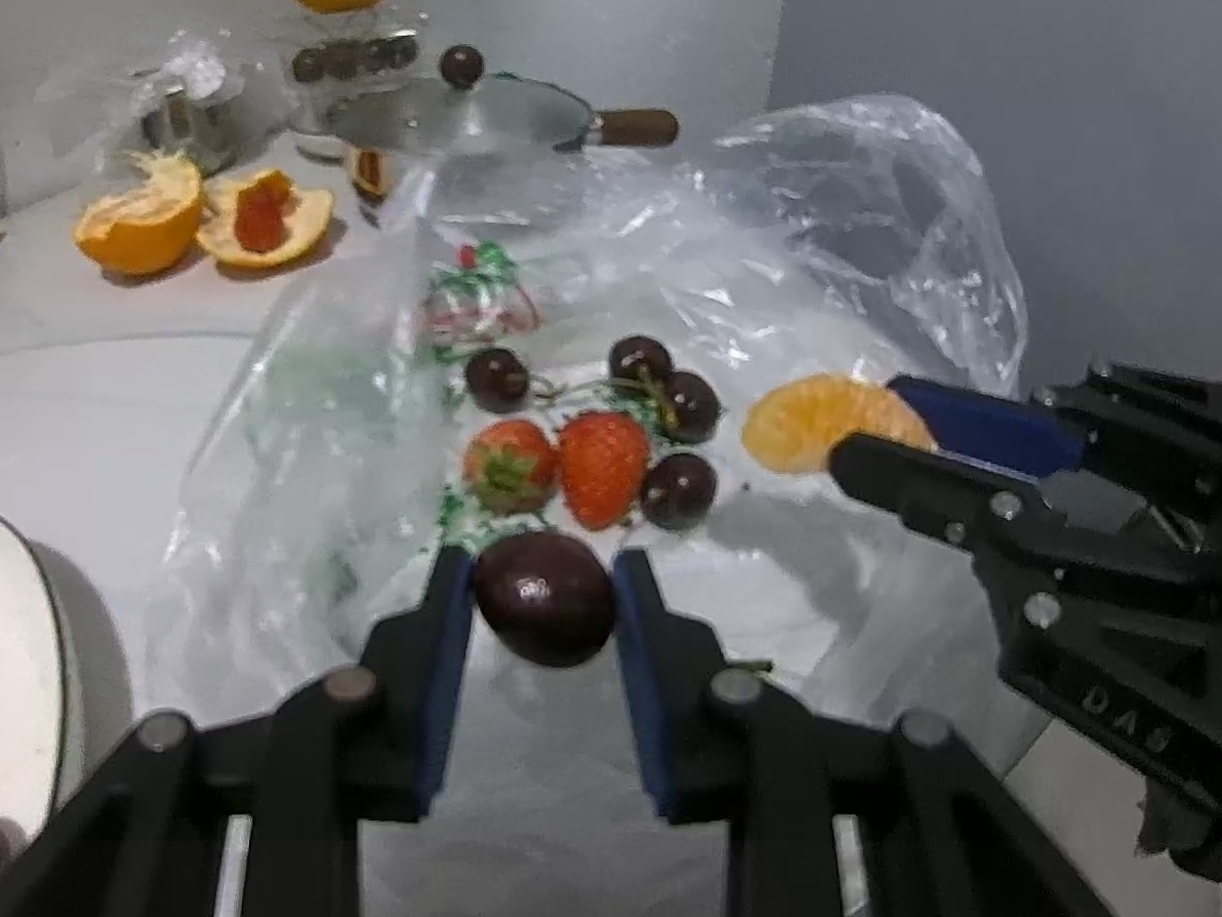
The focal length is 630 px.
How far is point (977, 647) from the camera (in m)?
0.173
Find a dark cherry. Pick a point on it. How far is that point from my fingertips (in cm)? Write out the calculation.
Where the fingertips would meet: pixel (538, 576), depth: about 13.1 cm
Dark cherry: pixel (544, 597), depth: about 10.6 cm
Ahead = object depth - fingertip depth = 10.6 - 13.1 = -2.5 cm
Right of the fingertips: about 0.1 cm
Down from the fingertips: about -0.3 cm
Total distance = sqrt(ahead^2 + right^2 + down^2) = sqrt((-2.5)^2 + 0.1^2 + (-0.3)^2) = 2.5 cm
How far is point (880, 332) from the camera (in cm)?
25.9
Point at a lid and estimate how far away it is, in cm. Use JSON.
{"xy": [462, 115], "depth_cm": 38.3}
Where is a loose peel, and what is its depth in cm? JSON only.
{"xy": [308, 226], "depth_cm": 35.0}
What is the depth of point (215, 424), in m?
0.179
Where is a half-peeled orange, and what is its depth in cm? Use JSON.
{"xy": [139, 223], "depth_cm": 30.0}
